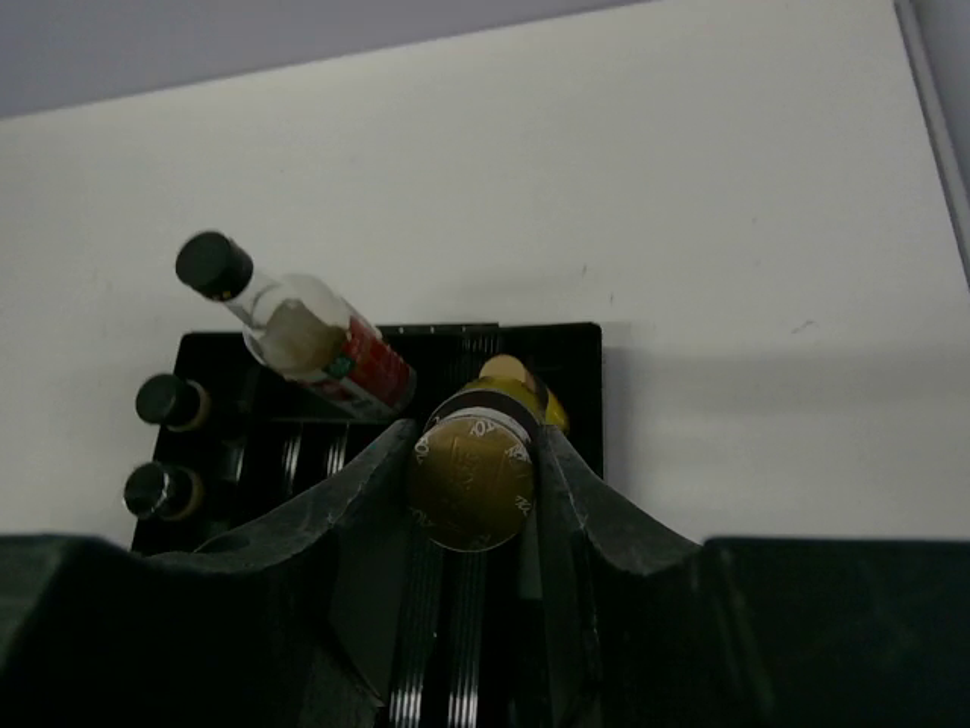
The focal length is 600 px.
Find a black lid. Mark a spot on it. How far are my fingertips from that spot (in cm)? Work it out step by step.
Where the fingertips would meet: pixel (476, 435), depth ~ 14.9 cm
Black lid: pixel (214, 266), depth ~ 28.6 cm
Ahead = object depth - fingertip depth = 28.6 - 14.9 = 13.7 cm
Right of the fingertips ~ -13.1 cm
Down from the fingertips ~ -6.4 cm
Straight-line distance = sqrt(ahead**2 + right**2 + down**2) = sqrt(13.7**2 + (-13.1)**2 + (-6.4)**2) = 20.0 cm
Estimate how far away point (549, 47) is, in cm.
59.8
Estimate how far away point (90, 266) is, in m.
0.639
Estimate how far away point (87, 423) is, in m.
0.577
